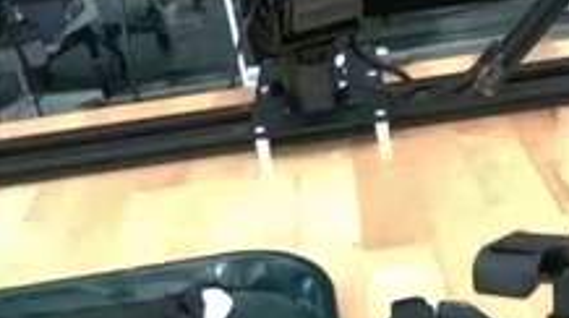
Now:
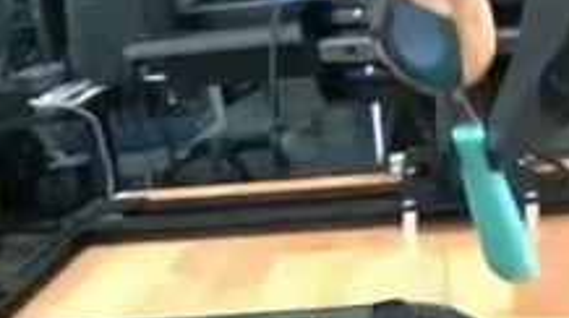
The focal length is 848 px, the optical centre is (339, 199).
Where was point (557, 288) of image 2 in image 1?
[402, 214]
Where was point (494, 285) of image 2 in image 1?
[344, 216]
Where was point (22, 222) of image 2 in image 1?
out of view
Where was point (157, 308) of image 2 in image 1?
[9, 267]
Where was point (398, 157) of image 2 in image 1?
[252, 71]
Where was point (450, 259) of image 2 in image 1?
[303, 189]
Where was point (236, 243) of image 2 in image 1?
[90, 183]
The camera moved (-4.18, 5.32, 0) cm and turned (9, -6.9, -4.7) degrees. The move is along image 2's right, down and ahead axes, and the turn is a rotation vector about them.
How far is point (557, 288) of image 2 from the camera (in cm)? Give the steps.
In image 1: (402, 214)
Lens distortion: small
Corrected for the turn = (402, 214) rotated by (-9, 6.9, 4.7) degrees = (501, 360)
Parallax in y = 360 − 288 = 72 px
Pixels from centre = 360 − 199 = 161 px
Depth = (focal length × move down − pixels from centre × move ahead) ÷ parallax = (848 × 5.32 − 161 × 0) ÷ 72 = (4511.36 − 0) ÷ 72 = 4511.36 ÷ 72 = 62.7 cm
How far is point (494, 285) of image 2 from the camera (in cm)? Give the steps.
In image 1: (344, 216)
Lens distortion: small
Corrected for the turn = (344, 216) rotated by (-9, 6.9, 4.7) degrees = (441, 356)
Parallax in y = 356 − 285 = 71 px
Pixels from centre = 356 − 199 = 157 px
Depth = (focal length × move down − pixels from centre × move ahead) ÷ parallax = (848 × 5.32 − 157 × 0) ÷ 71 = (4511.36 − 0) ÷ 71 = 4511.36 ÷ 71 = 63.5 cm
